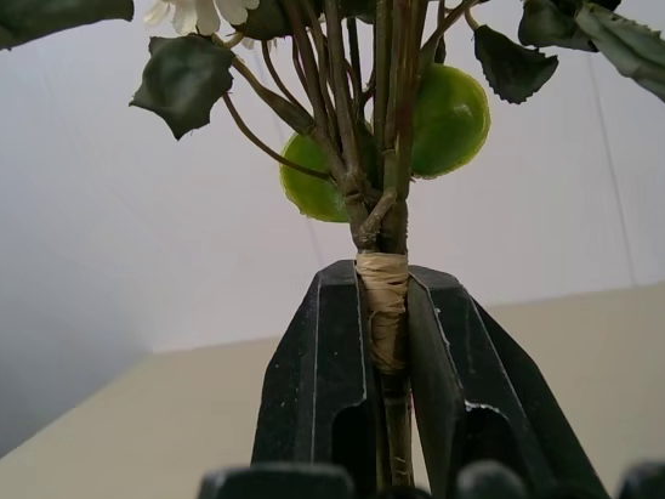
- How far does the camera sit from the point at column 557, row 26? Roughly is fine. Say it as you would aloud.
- eleven centimetres
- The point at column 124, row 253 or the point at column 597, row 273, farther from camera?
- the point at column 124, row 253
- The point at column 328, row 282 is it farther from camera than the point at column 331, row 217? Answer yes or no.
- no
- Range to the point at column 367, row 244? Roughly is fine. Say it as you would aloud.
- nine centimetres
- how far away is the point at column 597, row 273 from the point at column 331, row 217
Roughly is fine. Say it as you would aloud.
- fifty-four centimetres
